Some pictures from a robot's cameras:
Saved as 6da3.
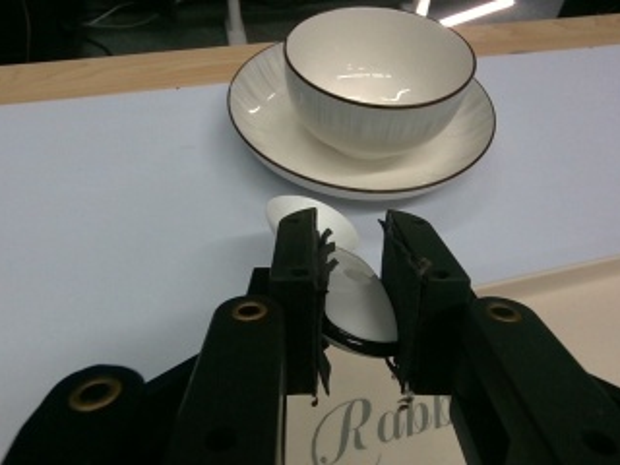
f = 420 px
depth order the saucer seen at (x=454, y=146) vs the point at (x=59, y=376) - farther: The saucer seen at (x=454, y=146)
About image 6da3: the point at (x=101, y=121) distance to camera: 12in
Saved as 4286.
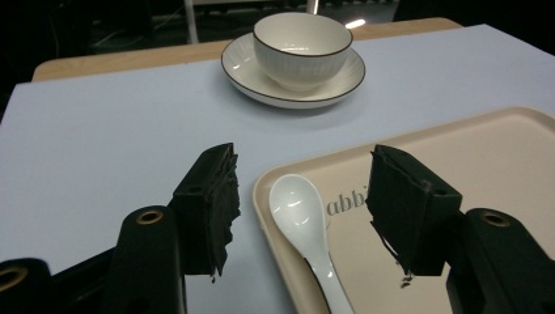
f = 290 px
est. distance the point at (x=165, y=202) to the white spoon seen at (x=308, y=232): 5in
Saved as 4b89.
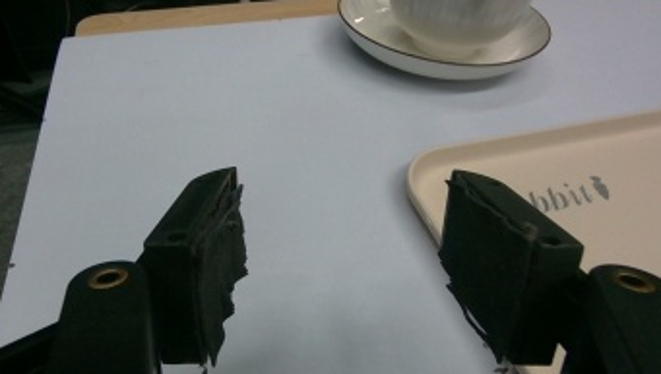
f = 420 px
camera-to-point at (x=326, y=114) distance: 12in
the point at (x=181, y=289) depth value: 3in
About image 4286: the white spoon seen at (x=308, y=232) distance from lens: 8in
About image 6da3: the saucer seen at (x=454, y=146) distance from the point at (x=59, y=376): 10in
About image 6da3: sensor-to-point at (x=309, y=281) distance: 3in
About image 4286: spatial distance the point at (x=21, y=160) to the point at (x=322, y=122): 12in
